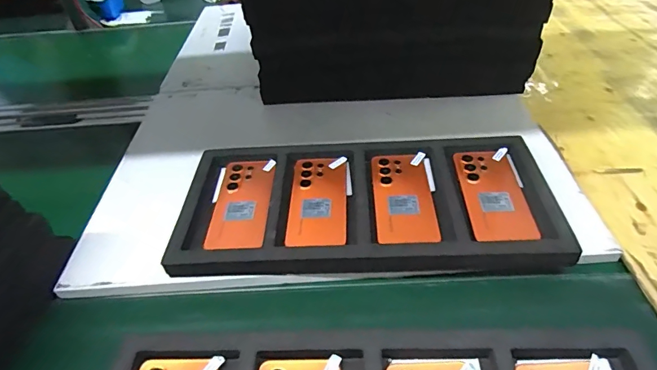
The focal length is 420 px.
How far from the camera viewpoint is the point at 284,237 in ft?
1.728

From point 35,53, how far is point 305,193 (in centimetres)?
124.1

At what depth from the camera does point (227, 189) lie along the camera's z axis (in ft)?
1.973

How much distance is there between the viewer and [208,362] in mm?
401

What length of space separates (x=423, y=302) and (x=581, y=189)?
293 millimetres

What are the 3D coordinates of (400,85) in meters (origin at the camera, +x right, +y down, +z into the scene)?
(0.133, -0.184, 0.773)

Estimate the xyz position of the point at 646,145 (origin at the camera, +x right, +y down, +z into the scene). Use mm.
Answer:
(494, -62, 648)

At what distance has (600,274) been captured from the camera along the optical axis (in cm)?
50.0

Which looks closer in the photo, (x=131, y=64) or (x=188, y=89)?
(x=188, y=89)

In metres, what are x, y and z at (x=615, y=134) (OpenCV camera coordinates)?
(0.462, -0.081, 0.671)

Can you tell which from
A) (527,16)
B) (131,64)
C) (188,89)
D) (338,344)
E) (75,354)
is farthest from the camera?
(131,64)

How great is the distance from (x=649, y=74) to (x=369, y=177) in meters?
0.622

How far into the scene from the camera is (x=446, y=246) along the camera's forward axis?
497 millimetres

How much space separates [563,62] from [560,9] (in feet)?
0.868

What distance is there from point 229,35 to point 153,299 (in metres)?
0.740

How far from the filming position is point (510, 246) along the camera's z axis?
0.488 meters

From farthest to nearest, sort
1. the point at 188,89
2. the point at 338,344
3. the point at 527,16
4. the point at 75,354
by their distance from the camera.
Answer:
the point at 188,89 → the point at 527,16 → the point at 75,354 → the point at 338,344

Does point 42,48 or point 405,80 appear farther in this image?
point 42,48

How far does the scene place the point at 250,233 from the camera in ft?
1.751

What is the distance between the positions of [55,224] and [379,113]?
77.9 centimetres

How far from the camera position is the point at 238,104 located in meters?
0.808

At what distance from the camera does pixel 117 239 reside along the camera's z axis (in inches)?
24.56

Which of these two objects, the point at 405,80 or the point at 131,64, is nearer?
the point at 405,80
